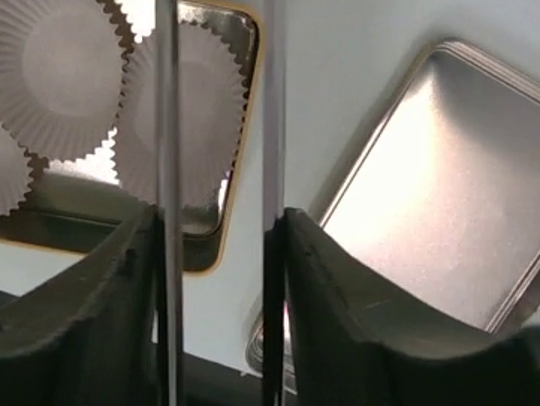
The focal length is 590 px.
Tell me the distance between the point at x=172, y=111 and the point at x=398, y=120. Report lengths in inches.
Around 4.4 in.
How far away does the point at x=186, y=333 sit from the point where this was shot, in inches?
Around 12.3 in.
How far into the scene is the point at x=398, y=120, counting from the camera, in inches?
Around 11.3 in.
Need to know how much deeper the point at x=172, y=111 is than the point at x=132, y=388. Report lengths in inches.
Around 5.6 in.
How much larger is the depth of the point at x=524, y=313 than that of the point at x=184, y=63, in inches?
Around 2.7 in.
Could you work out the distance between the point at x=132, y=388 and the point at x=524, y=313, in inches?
Around 10.4 in.
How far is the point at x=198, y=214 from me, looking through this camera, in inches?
Around 10.3 in.
